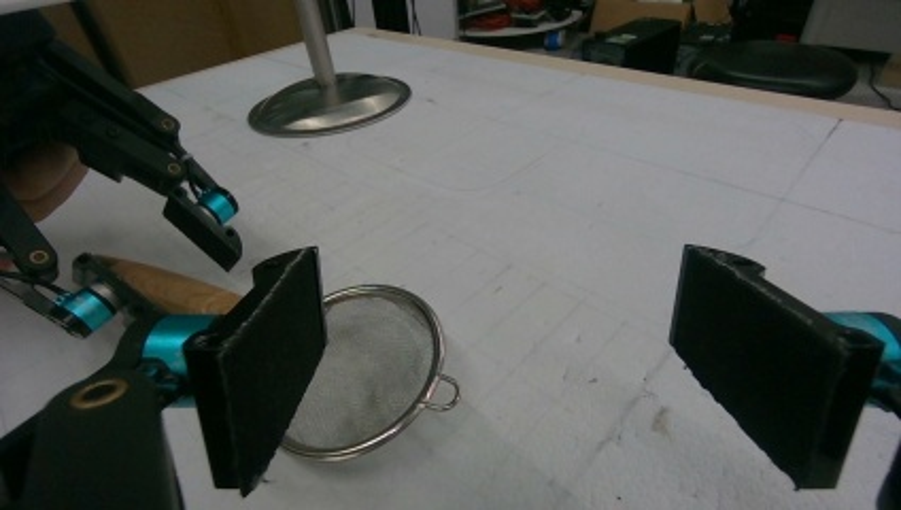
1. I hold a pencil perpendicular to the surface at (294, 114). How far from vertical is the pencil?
~5°
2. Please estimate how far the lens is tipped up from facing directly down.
~52°
